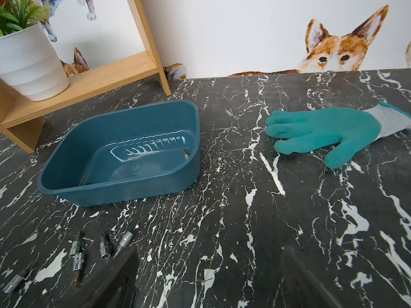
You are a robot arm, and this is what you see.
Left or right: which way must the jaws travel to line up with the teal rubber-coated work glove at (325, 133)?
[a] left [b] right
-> b
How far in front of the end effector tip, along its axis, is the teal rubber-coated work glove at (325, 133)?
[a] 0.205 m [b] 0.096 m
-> a
